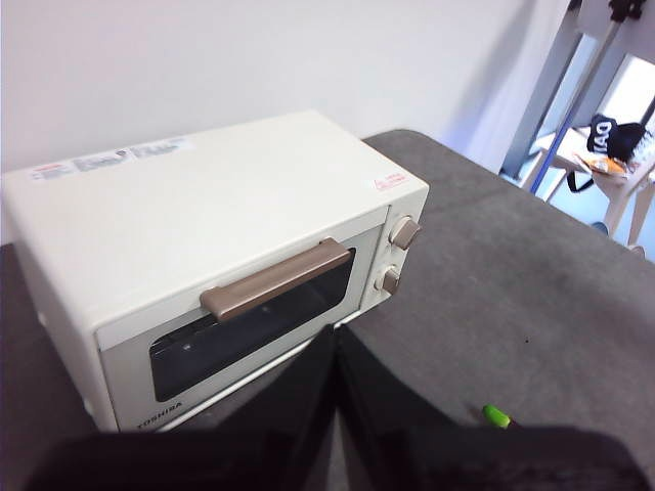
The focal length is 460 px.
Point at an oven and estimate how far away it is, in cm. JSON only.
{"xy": [214, 220], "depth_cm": 40.2}
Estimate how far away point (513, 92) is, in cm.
142.3
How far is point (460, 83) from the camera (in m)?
1.189
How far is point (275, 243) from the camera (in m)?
0.390
